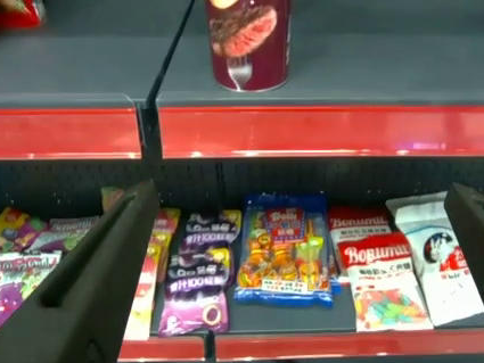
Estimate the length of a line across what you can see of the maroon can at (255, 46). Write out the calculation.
Actual size ≈ 6.1 cm
Edge pixels: (211, 46), (288, 46)
Apparent size = 288 - 211 = 77 px
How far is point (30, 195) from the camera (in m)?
0.773
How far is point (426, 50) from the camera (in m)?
0.374
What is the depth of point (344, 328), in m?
0.602
